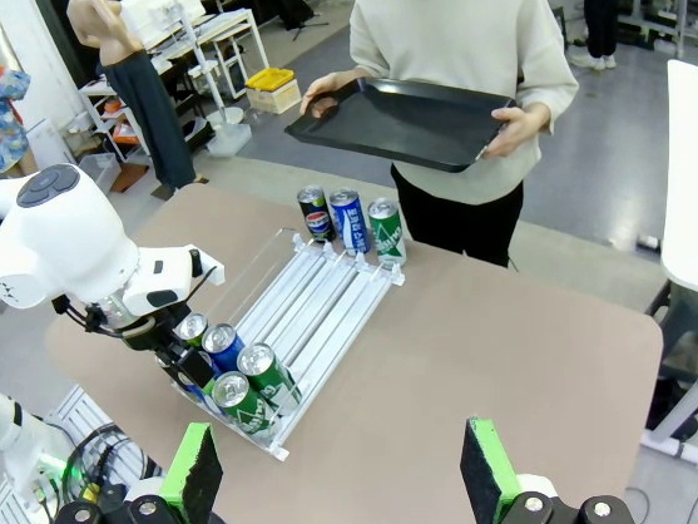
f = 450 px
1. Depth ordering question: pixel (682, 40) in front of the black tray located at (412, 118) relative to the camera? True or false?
False.
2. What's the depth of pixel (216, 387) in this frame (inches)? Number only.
22
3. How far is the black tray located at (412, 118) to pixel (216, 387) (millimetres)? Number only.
548
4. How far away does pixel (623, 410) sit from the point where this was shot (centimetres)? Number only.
55
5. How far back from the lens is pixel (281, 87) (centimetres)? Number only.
319
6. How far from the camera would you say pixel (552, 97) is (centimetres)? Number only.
71
